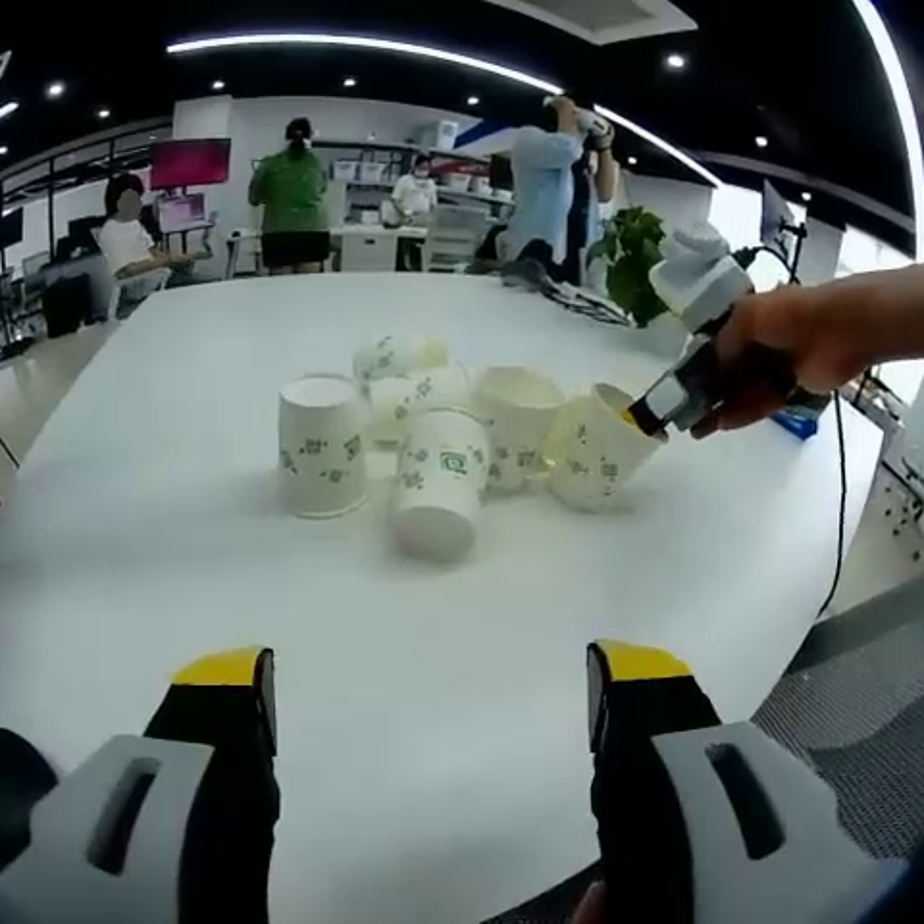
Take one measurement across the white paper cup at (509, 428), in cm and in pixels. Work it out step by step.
Physical size ≈ 10.2 cm
Edge pixels: (491, 489), (528, 370)
Size in the image = √((528 - 491)² + (489 - 370)²) = 125 px
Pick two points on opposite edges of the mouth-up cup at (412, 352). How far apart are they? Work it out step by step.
Physical size ≈ 9.7 cm
Edge pixels: (354, 364), (445, 346)
Size in the image = √((445 - 354)² + (364 - 346)²) = 93 px
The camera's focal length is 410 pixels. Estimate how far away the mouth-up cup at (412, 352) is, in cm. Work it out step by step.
Depth = focal length × physical size / size in the image = 410 × 9.7 / 93 = 42.8 cm
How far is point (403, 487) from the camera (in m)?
0.251
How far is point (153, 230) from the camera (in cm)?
190.9
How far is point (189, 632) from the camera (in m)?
0.192
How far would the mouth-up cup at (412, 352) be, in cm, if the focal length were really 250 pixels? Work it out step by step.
Depth = focal length × physical size / size in the image = 250 × 9.7 / 93 = 26.1 cm
